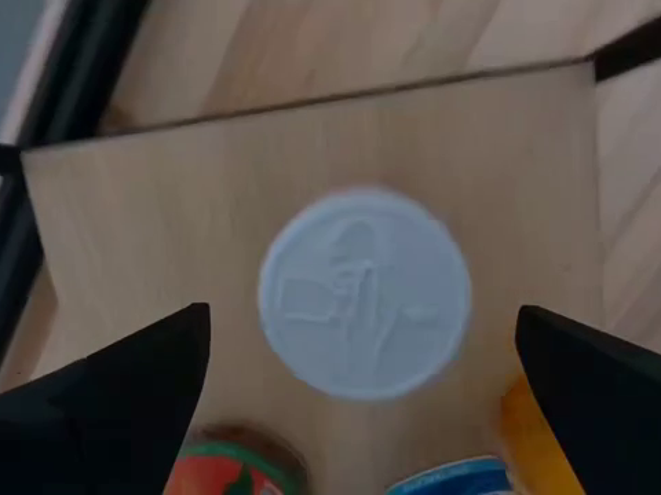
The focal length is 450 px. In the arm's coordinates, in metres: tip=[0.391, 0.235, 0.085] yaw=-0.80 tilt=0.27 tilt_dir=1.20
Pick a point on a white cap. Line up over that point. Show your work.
White cap: at (364, 279)
Where the gripper would land: (373, 328)
Offset right in the image: about -0.002 m
Offset up in the image: about 0.017 m
Image right, in the arm's axes = (cos(yaw), sin(yaw)) = (cos(-0.80), sin(-0.80)) = (0.697, -0.717)
Image up, in the arm's axes = (-sin(yaw), cos(yaw)) = (0.717, 0.697)
Move = offset right * image right + offset up * image up = -0.002 * (0.697, -0.717) + 0.017 * (0.717, 0.697) = (0.011, 0.013) m
New position = tip + move = (0.391, 0.235) + (0.011, 0.013) = (0.402, 0.248) m
Length of the move = sqrt(0.011^2 + 0.013^2) = 0.017 m
Lined up to begin with (within 0.02 m)? 0.017 < 0.02, so yes
